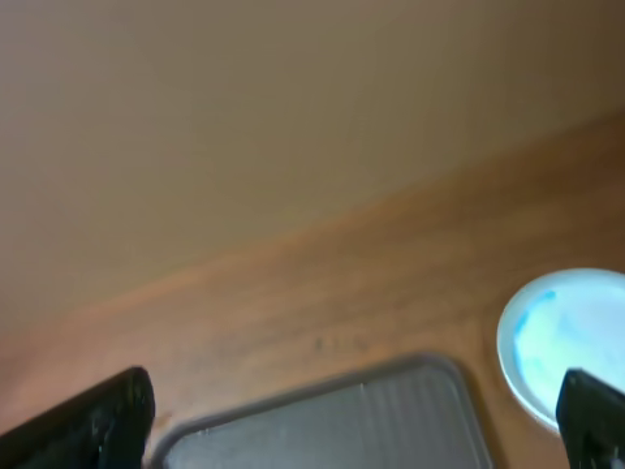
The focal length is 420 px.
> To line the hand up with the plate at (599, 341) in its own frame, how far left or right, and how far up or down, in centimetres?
To line the gripper up with the plate at (599, 341) in its own frame, it should move 25.8 centimetres right and 22.1 centimetres down.
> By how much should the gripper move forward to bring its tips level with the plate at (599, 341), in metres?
Along the gripper's pointing direction, the plate at (599, 341) lies ahead of the fingertips by 0.289 metres.
